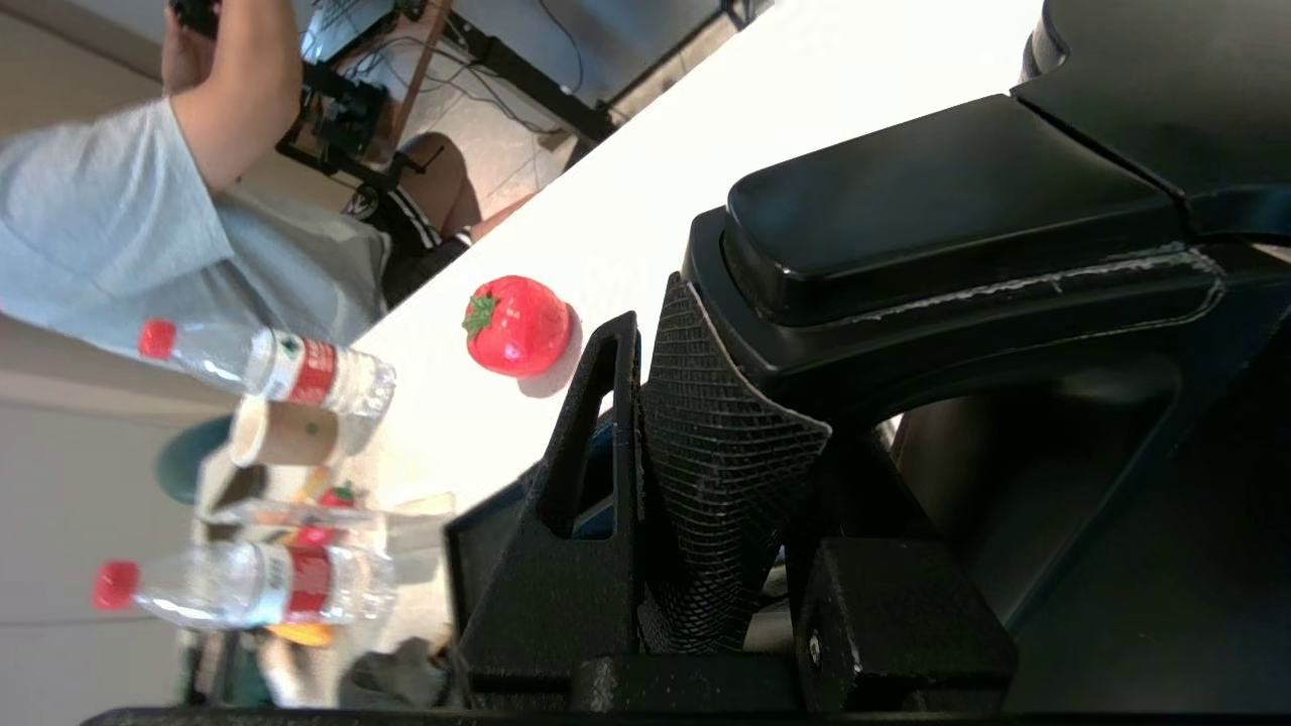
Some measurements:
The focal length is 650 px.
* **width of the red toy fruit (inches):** 3
